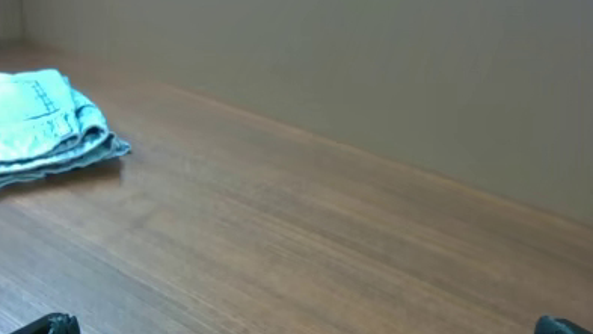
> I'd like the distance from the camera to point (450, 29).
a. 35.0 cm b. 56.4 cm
b
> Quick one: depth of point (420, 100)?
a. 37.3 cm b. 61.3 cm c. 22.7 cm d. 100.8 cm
b
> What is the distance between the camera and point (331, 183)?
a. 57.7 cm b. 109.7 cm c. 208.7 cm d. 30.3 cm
a
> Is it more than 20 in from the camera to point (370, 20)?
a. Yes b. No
a
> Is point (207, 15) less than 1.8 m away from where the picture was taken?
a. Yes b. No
a
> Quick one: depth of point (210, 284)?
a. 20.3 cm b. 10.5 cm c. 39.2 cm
c
